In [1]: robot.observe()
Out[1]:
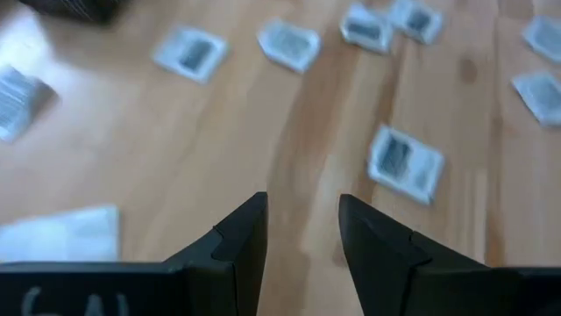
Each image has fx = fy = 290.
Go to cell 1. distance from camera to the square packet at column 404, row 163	24.5 centimetres
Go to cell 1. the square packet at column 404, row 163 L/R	right
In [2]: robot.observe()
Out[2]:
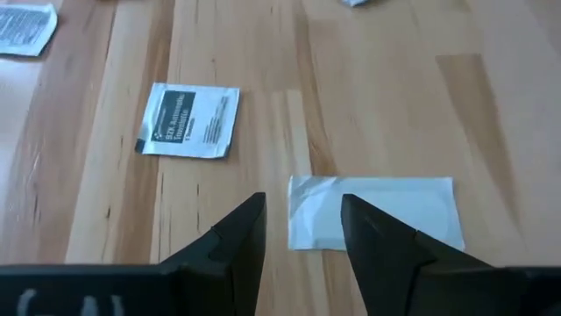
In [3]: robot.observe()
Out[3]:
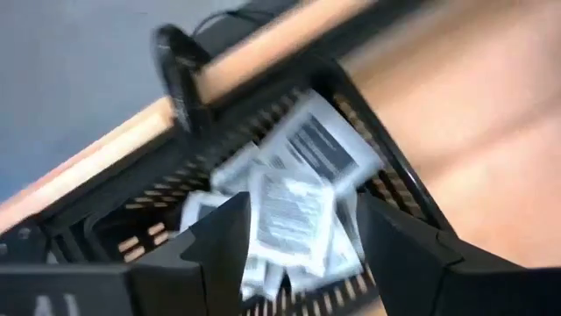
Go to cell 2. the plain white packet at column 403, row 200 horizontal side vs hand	right
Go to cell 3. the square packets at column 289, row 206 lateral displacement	0.6 centimetres left
